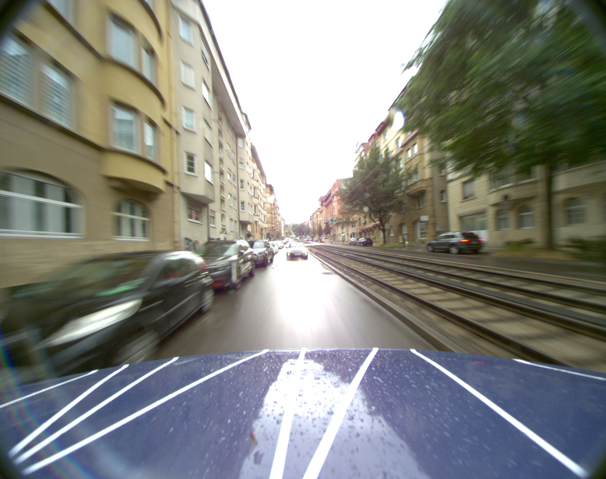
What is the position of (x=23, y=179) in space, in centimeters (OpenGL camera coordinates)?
(-690, 152, -523)

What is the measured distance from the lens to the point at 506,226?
16768mm

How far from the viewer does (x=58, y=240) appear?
6.00 metres

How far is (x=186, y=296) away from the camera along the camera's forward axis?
383 centimetres

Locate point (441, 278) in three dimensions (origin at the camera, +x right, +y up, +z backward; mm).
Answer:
(5272, -1394, -8150)

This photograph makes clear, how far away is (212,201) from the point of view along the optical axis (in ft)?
48.4

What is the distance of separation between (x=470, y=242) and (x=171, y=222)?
1919 cm

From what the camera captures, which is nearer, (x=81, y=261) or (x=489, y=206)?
(x=81, y=261)

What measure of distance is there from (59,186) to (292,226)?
6089 cm

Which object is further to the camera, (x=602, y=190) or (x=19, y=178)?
(x=602, y=190)

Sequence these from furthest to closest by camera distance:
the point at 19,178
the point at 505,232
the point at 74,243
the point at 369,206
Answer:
1. the point at 369,206
2. the point at 505,232
3. the point at 74,243
4. the point at 19,178

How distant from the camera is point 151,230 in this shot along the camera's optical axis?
9.80 meters

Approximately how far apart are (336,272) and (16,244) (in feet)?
31.3

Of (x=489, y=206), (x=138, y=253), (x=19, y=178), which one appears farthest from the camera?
(x=489, y=206)

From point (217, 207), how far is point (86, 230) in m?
12.2

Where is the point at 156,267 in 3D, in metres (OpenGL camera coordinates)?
(-2.33, -0.41, -3.37)

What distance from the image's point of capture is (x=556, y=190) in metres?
10.6

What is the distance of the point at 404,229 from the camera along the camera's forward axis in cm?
3220

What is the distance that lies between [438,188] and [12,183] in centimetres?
3071

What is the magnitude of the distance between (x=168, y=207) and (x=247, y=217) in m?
15.8

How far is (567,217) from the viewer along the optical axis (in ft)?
42.8

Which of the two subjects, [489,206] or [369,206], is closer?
[489,206]

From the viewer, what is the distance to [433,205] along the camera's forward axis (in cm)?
2506
